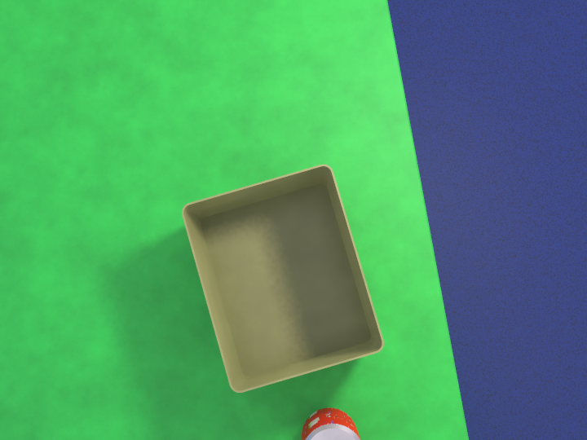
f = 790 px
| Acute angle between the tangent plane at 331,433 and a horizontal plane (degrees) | 0° |
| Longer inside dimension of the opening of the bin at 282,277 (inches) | 7.8 inches |
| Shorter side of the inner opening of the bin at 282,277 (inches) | 6.3 inches |
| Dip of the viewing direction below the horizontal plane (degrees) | 85° |
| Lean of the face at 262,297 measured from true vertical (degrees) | 90° |
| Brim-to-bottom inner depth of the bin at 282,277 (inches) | 5.4 inches |
